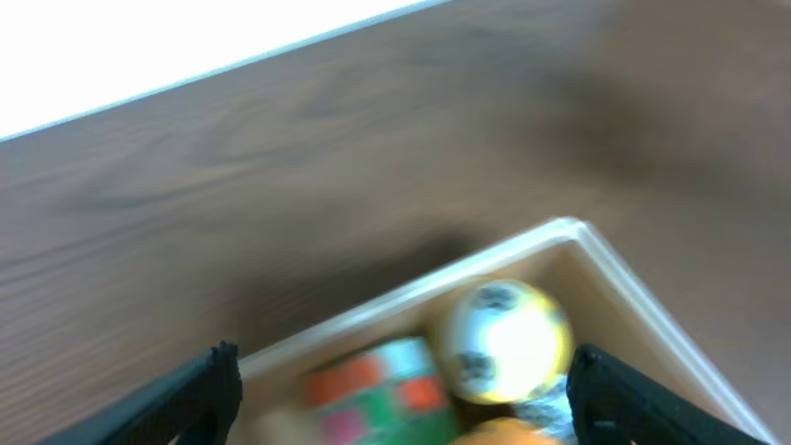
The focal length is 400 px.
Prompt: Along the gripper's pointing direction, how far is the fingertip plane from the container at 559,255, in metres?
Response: 0.117 m from the fingertips.

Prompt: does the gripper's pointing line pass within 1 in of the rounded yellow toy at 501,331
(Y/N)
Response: N.

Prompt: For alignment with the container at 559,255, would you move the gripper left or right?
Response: Right.

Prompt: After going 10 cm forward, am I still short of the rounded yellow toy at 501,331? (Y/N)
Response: N.

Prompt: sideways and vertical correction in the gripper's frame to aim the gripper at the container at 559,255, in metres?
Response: To line the gripper up with the container at 559,255 in its own frame, it should move 0.088 m to the right and 0.039 m down.

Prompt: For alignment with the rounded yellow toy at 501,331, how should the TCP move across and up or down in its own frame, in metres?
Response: Shift 0.048 m to the right and 0.054 m down.

